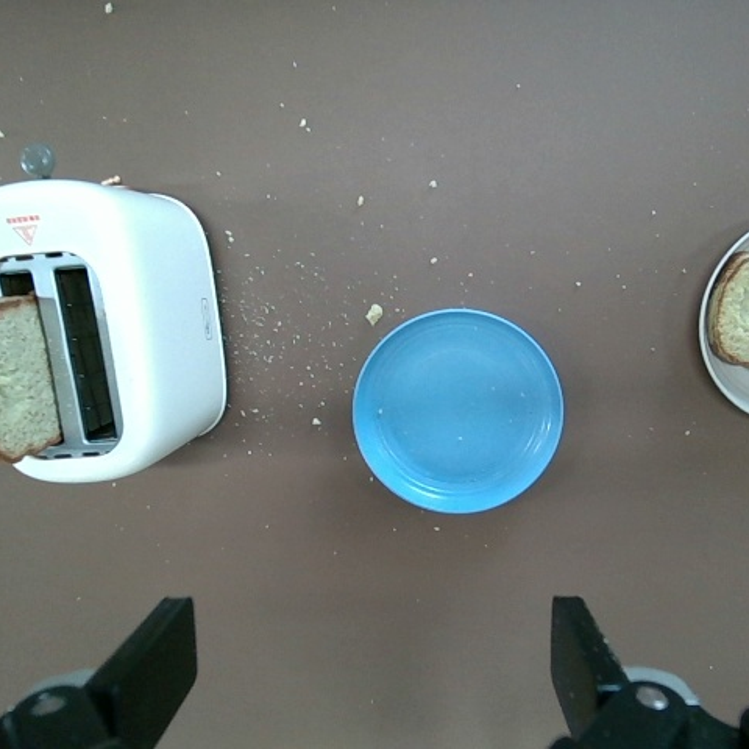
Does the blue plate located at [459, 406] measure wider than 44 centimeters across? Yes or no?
No
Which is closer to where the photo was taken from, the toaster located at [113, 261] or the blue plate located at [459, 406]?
The toaster is nearer the lens.
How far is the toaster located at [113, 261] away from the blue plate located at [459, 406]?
The distance is about 12.7 inches.
